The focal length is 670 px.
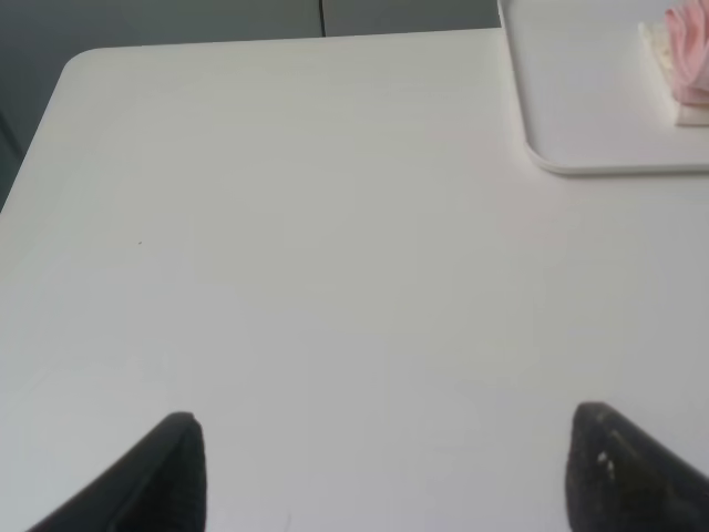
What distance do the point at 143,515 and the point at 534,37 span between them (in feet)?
2.093

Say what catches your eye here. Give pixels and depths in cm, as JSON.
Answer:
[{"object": "pink towel", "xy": [689, 50], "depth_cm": 54.7}, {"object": "tray", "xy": [576, 111], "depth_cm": 56.8}]

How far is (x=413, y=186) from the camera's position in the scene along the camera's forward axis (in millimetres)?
521

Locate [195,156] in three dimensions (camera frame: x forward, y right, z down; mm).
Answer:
(554, -130, -87)

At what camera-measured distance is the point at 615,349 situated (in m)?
0.418

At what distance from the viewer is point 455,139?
55.6 cm

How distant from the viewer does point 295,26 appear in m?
0.749

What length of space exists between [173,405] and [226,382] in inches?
1.32

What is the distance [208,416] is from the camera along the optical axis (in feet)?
1.322

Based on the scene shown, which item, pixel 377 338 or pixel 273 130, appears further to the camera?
pixel 273 130

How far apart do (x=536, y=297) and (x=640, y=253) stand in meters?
0.084

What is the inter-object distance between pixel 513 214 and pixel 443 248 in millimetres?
62

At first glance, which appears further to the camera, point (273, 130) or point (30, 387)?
point (273, 130)

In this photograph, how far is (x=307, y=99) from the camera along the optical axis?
59.8 cm

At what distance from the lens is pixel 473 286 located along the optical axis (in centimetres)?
45.6

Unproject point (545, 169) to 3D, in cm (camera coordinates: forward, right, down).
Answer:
(52.5, 14.9, -7.3)

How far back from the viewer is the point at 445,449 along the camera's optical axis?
1.255 ft
